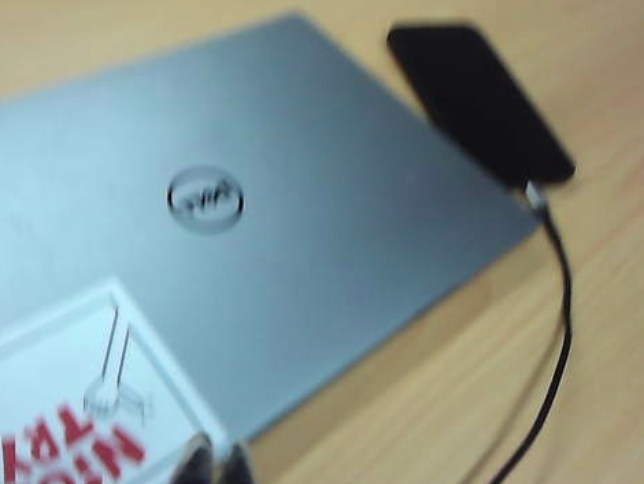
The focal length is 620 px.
Operator: Which thirds line would the phone have to cross the centre of the frame to reach: left or right?
Robot: left
Operator: After exchanging the two side halves of this picture, would the left half contain the phone?
Robot: yes
Operator: Which side of the photo is the Dell logo not on, left or right?
Robot: right
